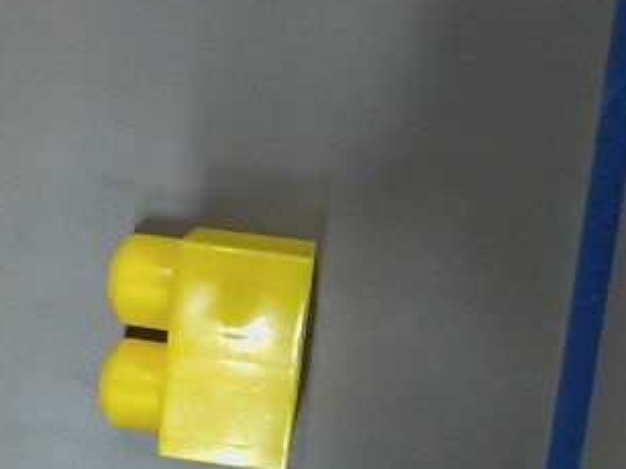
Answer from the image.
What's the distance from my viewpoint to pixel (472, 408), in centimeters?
29.1 cm

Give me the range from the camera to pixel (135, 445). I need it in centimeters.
29.6 cm

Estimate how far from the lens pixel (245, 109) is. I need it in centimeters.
27.8 cm

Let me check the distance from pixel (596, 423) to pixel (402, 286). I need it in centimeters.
7.2 cm

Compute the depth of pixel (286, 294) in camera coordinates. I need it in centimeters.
25.5 cm

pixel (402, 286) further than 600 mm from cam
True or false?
false

